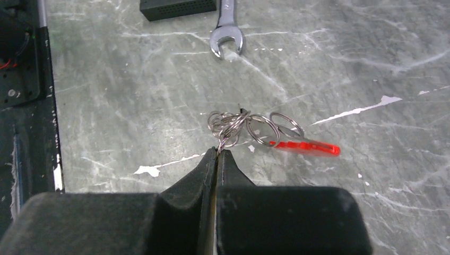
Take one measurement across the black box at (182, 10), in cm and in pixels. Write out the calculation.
True size ≈ 9.7 cm
Edge pixels: (140, 10), (214, 10)
Size in the image = 214 - 140 = 74 px
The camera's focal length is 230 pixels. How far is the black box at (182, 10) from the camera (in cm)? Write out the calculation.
Distance = focal length × true size / size in the image = 230 × 9.7 / 74 = 30.1 cm
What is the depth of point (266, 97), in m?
0.28
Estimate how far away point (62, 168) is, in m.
0.31
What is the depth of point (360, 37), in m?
0.28
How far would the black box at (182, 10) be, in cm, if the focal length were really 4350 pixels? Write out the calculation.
Distance = focal length × true size / size in the image = 4350 × 9.7 / 74 = 570.2 cm
